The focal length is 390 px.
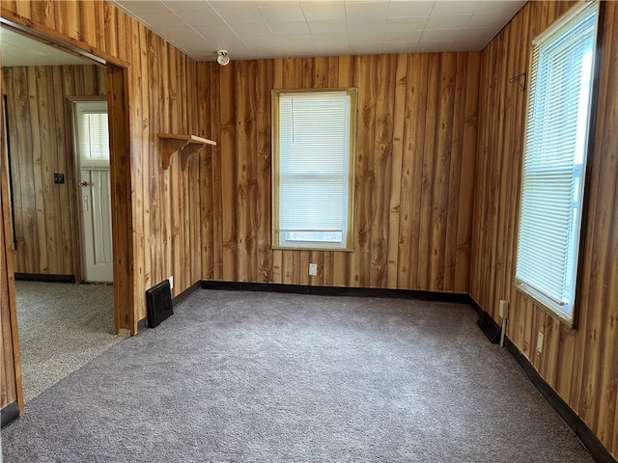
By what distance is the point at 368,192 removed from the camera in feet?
13.2

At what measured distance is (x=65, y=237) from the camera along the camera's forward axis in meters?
4.60

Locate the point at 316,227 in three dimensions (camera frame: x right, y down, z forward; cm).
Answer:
(8, -5, 415)

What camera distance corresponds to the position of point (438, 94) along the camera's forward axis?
12.5 feet

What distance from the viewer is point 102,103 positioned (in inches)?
172

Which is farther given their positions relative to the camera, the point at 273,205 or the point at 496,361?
the point at 273,205

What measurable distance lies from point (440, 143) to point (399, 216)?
0.82 m

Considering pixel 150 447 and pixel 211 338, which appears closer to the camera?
pixel 150 447

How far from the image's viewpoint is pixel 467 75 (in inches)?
148

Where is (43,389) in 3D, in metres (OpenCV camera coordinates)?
(-1.54, 0.91, 2.28)

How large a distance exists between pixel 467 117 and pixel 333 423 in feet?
10.1

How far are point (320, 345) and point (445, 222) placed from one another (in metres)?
1.89

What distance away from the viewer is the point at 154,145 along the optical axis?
3.30m

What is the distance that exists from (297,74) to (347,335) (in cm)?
259

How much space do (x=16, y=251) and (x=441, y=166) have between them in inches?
194

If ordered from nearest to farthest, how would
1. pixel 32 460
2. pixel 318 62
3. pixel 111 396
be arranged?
pixel 32 460 → pixel 111 396 → pixel 318 62

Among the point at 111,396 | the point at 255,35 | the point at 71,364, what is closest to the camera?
the point at 111,396

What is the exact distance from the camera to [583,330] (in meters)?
1.88

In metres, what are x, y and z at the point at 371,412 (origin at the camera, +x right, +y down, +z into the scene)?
(0.33, 0.96, 2.08)

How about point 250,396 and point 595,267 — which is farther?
point 250,396

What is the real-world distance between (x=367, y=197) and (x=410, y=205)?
0.44 metres

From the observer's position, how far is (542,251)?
2.33m

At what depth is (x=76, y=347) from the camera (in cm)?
284
